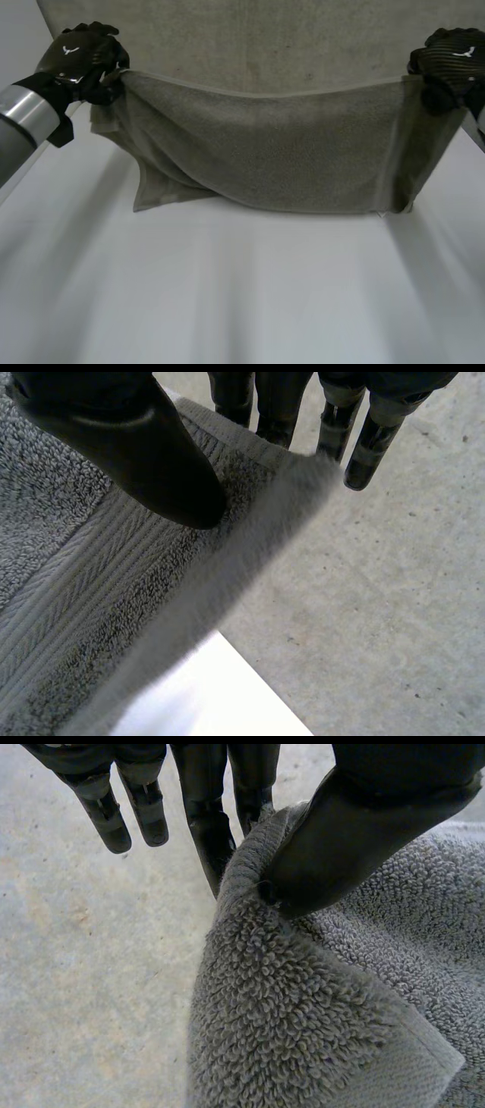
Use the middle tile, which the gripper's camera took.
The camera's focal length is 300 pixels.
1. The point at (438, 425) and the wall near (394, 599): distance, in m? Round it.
0.33 m.
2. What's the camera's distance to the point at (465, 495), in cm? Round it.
52 cm.
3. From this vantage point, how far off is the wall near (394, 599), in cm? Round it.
56 cm.
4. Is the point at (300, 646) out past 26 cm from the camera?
Yes.
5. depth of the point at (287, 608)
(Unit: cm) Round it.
62 cm.
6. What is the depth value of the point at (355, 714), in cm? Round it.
59 cm.
